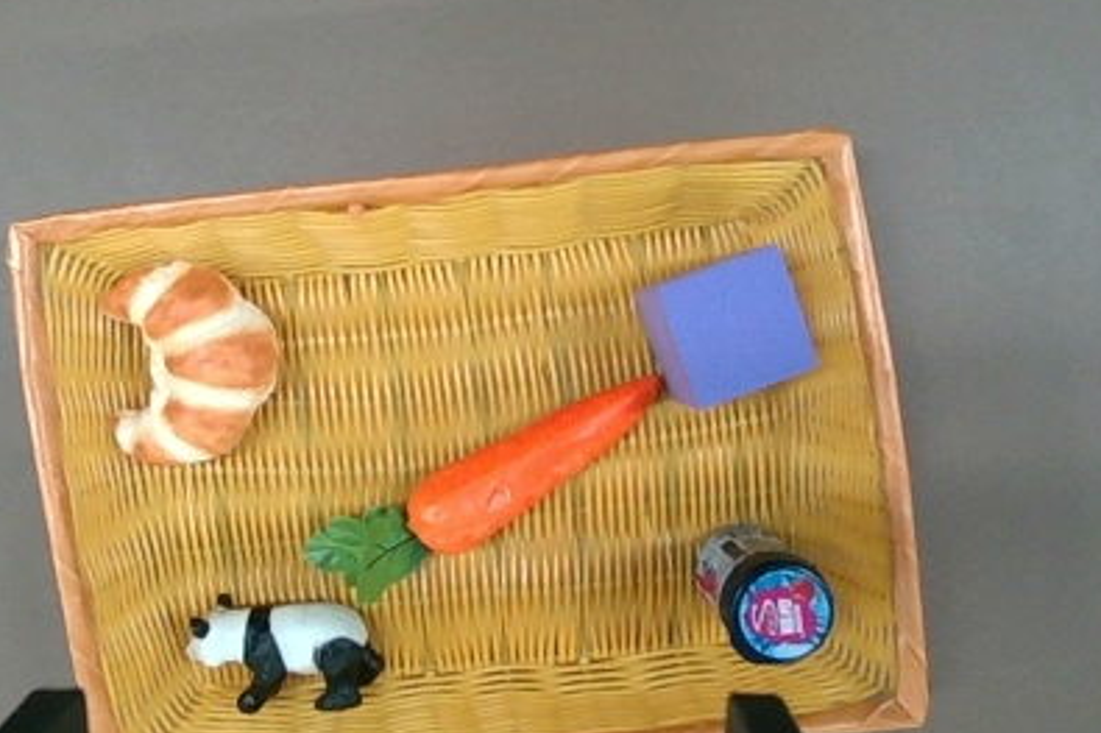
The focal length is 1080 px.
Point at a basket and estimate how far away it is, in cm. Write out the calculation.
Pixel: (444, 307)
Endpoints: (48, 520), (898, 422)
Size in pixels = √((898 - 48)² + (520 - 422)²) = 856 px
Physical size ≈ 40.0 cm
Depth = focal length · physical size / size in pixels = 1080 · 40.0 / 856 = 50.5 cm
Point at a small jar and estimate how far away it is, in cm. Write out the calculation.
Pixel: (773, 600)
Endpoints: (722, 617), (809, 566)
Size in pixels = √((809 - 722)² + (617 - 566)²) = 101 px
Physical size ≈ 4.4 cm
Depth = focal length · physical size / size in pixels = 1080 · 4.4 / 101 = 47.0 cm
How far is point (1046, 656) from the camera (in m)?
0.574
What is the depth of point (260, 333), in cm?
52.8
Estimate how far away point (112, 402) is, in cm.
54.9
